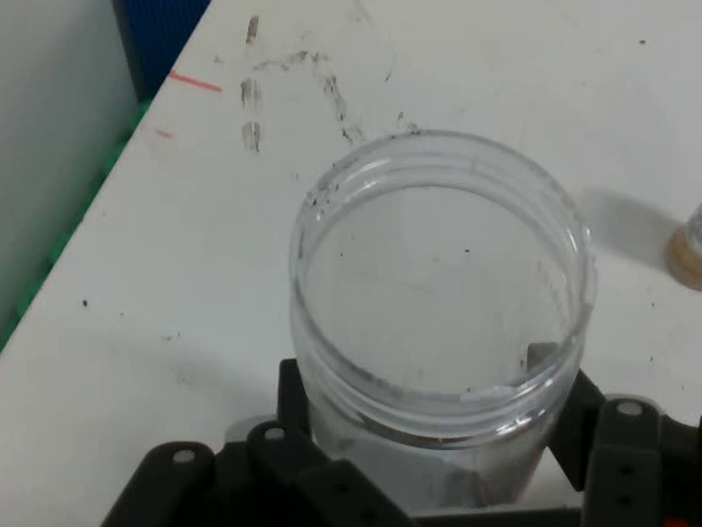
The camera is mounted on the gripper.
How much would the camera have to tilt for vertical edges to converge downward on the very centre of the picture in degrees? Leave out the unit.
30

